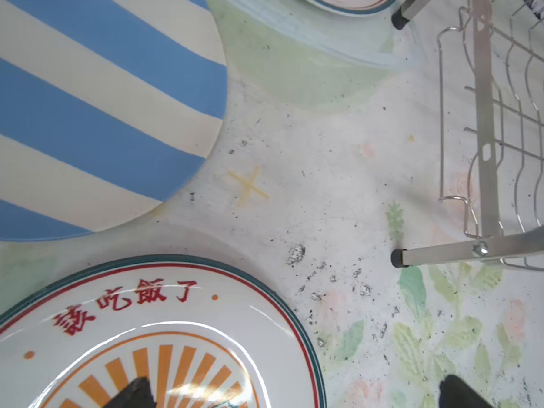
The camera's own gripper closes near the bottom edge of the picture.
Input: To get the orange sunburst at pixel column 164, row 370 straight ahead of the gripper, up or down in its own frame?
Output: Down
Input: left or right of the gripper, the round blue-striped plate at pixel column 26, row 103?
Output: Left
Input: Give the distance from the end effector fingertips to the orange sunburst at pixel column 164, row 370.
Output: 117 mm
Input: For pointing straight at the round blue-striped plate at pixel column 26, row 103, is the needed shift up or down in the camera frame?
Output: Up
